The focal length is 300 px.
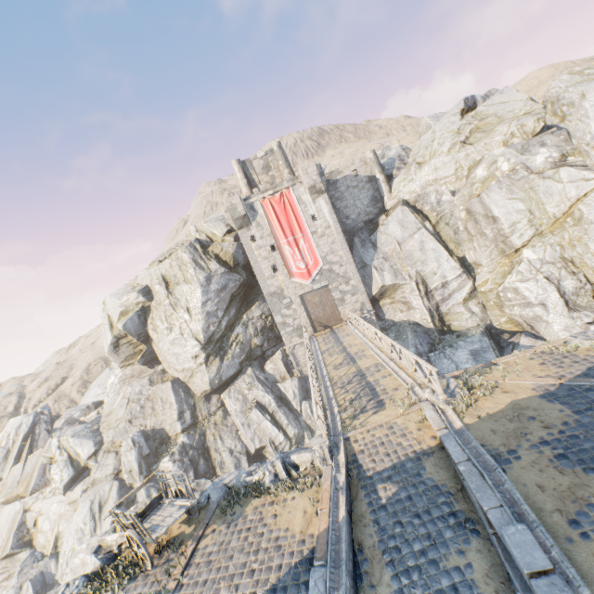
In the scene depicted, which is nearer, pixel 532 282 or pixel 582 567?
pixel 582 567

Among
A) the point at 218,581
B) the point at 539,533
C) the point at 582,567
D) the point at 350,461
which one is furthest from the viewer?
the point at 350,461

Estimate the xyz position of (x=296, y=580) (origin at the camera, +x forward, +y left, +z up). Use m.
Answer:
(6.32, 0.01, -6.04)

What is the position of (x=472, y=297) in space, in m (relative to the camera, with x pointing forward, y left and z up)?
(24.34, -14.42, -0.04)

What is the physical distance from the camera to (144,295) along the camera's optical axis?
31.6 meters

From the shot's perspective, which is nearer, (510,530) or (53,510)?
(510,530)

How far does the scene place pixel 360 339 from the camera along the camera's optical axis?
67.6ft

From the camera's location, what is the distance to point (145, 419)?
28297 mm

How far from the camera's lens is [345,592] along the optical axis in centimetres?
566

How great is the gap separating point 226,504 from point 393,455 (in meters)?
5.50

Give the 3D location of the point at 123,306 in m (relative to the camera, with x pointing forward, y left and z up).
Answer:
(31.58, 18.40, -1.04)

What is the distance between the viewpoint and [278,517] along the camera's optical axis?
8219 millimetres

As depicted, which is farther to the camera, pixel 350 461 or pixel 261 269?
pixel 261 269

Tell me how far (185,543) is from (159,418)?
891 inches

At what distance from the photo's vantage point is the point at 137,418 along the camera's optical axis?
2856cm

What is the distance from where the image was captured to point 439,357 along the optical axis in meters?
23.8

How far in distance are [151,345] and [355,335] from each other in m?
22.7

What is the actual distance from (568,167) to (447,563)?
75.9 ft

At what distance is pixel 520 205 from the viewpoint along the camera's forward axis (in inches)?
822

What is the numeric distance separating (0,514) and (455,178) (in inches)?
1947

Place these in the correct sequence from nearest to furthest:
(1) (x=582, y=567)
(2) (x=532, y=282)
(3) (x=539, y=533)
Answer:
(1) (x=582, y=567) < (3) (x=539, y=533) < (2) (x=532, y=282)

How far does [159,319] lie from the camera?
30.2 m

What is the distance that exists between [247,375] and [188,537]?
19.9m
